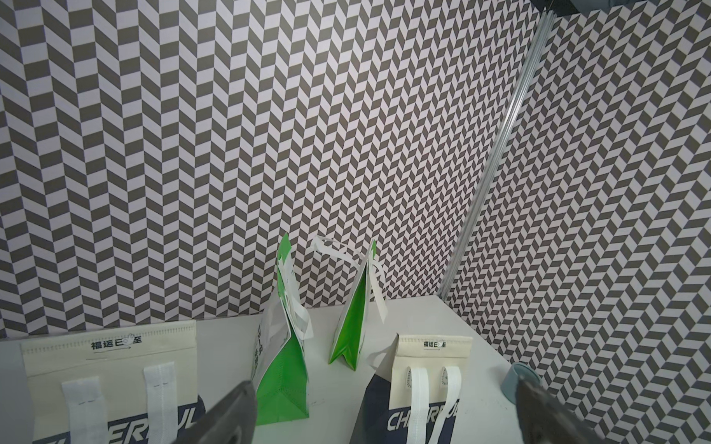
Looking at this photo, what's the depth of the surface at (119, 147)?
Approximately 47.6 cm.
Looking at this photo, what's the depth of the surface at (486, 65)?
Approximately 72.4 cm.
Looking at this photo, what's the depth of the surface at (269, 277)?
Approximately 67.5 cm.
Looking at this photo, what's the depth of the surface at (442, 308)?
Approximately 92.3 cm.
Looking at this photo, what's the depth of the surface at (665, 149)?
Approximately 52.8 cm.
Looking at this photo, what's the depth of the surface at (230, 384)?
Approximately 49.5 cm.
